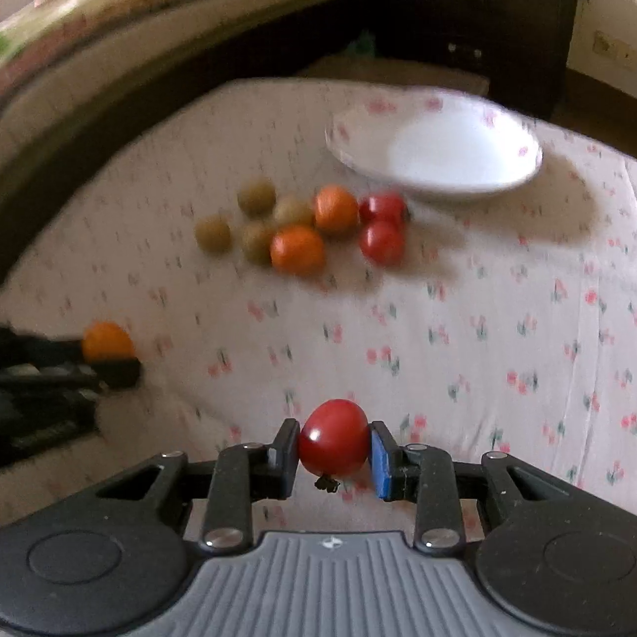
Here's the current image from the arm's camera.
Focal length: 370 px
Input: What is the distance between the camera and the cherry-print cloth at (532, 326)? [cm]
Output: Approximately 20.4 centimetres
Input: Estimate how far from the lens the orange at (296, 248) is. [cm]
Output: Approximately 21.9 centimetres
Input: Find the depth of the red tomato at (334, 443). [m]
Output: Approximately 0.130 metres
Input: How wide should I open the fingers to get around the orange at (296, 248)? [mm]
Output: Approximately 34 millimetres
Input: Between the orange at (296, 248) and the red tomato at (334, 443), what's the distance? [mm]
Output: Approximately 131 millimetres
